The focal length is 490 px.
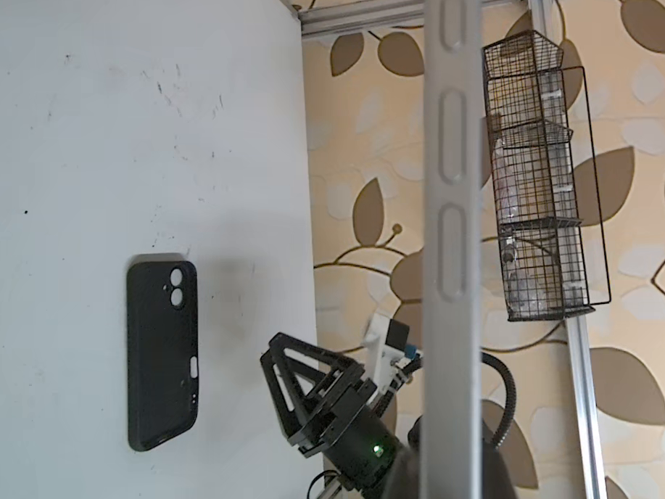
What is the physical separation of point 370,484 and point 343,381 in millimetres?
91

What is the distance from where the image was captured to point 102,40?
0.467m

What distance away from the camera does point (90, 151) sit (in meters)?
0.451

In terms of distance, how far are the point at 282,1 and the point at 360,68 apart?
161 millimetres

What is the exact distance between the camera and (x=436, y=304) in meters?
0.062

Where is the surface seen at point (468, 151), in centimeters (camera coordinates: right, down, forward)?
(1.8, -1.2, 6.0)

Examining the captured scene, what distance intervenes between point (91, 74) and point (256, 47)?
0.284 meters

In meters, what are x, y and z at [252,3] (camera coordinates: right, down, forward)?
(-0.104, -0.319, 0.691)

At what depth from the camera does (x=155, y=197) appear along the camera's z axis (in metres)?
0.513

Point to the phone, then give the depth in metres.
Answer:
(453, 146), 0.061 metres

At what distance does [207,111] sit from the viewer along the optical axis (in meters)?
0.590

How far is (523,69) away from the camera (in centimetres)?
70.6

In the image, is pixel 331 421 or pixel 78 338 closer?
pixel 78 338

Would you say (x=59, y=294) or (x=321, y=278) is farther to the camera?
(x=321, y=278)

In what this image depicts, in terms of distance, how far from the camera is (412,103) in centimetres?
82.5

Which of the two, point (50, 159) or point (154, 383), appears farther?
point (154, 383)

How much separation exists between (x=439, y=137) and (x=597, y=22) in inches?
32.63

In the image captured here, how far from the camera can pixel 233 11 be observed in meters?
0.652
